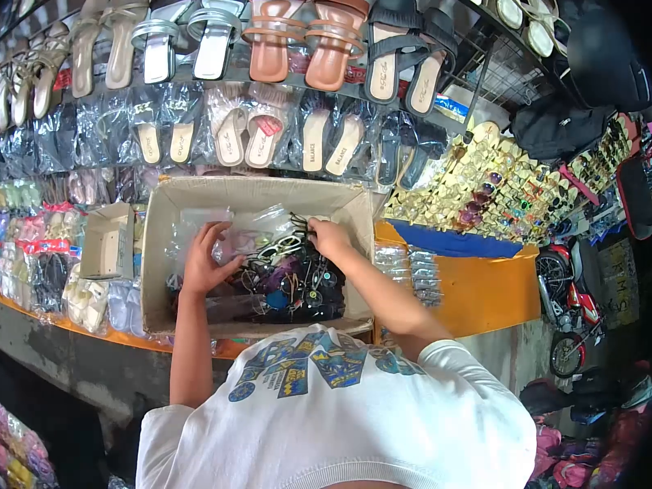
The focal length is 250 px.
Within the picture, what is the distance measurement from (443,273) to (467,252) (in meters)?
0.216

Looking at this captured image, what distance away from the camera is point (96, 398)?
2.854 ft

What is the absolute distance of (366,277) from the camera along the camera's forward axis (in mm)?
527

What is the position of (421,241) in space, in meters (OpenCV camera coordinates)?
(0.417, -0.017, 1.039)

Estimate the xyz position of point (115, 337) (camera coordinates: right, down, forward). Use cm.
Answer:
(-72.0, 32.1, 59.1)

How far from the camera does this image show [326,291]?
0.687m

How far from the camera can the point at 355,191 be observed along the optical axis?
2.008 ft

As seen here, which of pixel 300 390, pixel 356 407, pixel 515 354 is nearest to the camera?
pixel 356 407

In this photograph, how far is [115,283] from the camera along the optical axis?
600mm

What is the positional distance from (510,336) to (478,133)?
6.910 feet

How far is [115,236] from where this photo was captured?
58.3cm

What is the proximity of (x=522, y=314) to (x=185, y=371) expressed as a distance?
1841 mm

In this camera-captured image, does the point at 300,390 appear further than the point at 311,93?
No

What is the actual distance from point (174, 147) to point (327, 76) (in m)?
0.378

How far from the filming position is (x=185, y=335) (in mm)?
393

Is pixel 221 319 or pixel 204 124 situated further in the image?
pixel 221 319

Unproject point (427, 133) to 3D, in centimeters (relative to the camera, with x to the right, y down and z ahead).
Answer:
(25.3, -27.1, 53.4)

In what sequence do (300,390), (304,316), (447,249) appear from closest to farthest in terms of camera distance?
(300,390) → (304,316) → (447,249)

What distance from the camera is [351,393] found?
8.22 inches

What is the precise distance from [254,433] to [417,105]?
1.751ft

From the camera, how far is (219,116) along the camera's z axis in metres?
0.434

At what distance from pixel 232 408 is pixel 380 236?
84.9cm

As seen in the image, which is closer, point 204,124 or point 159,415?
point 159,415
